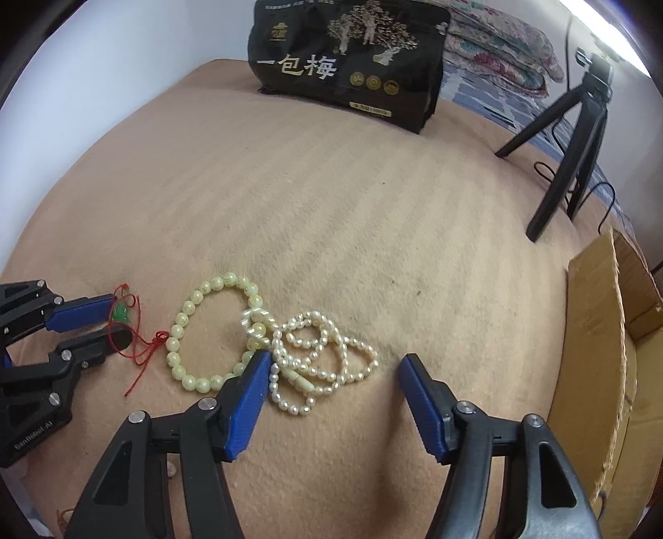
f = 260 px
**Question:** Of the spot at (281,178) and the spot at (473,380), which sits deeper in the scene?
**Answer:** the spot at (281,178)

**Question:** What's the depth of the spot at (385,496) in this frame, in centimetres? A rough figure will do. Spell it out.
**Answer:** nine centimetres

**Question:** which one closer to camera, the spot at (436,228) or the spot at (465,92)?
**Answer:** the spot at (436,228)

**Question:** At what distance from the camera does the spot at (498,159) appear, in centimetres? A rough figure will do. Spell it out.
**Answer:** twenty-two centimetres

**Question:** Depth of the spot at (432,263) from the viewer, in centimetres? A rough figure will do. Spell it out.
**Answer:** fifteen centimetres

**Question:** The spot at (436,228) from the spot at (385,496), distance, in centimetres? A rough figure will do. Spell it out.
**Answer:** sixteen centimetres

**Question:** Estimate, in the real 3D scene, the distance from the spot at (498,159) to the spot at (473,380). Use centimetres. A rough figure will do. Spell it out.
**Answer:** twenty-five centimetres

